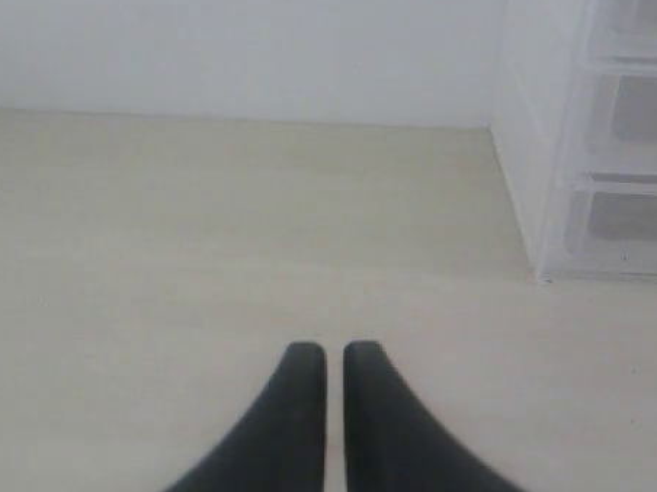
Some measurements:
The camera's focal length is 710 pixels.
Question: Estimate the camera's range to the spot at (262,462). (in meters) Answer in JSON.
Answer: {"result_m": 0.078}

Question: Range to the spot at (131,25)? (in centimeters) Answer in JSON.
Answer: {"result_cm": 66.3}

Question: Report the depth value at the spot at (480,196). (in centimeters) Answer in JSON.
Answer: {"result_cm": 57.2}

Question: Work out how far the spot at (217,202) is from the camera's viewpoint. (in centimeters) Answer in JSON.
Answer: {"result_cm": 56.1}

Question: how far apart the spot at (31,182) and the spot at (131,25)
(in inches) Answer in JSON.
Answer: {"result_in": 7.1}

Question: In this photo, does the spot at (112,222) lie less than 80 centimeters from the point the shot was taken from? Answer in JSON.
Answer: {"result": true}

